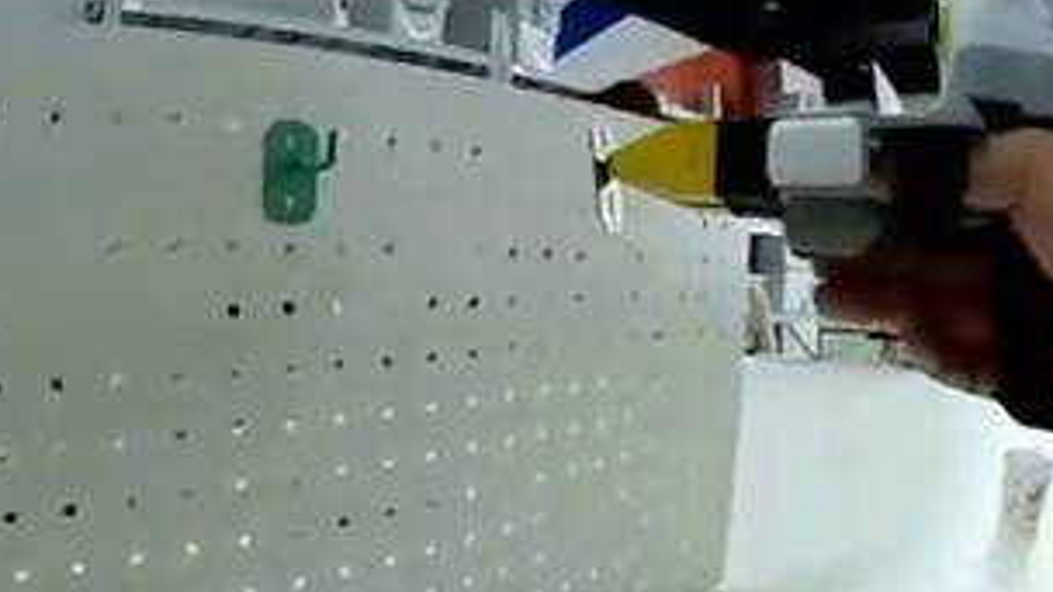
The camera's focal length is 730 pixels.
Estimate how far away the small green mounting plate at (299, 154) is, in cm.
31.8
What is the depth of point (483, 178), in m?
0.371
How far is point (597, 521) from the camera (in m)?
0.457
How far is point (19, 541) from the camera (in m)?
0.240
